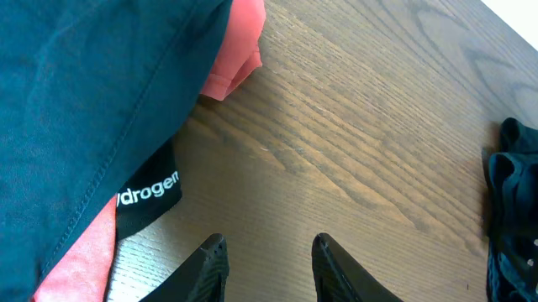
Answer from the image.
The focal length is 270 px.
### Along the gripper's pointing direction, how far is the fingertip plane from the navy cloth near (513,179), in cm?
20.1 cm.

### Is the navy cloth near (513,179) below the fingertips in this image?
No.

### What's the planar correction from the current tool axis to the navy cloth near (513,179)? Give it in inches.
11.2 in right, then 3.8 in down.

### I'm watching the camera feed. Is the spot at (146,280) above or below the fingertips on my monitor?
Below.

